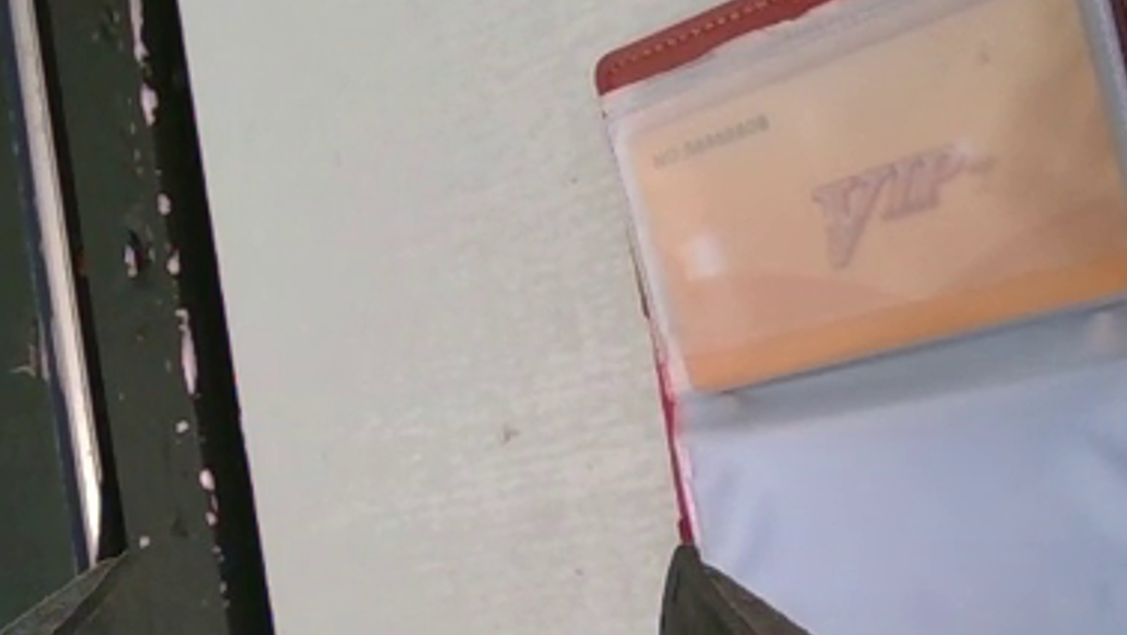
(1) Should the operator aim the camera further right or left to frame the wallet @ (961, 457) in the middle?
A) left
B) right
Solution: B)
(2) If a scanner read this picture from top to bottom, which of the wallet @ (961, 457) or the gold card @ (892, 198) would get scanned first?
A) the gold card
B) the wallet
Solution: A)
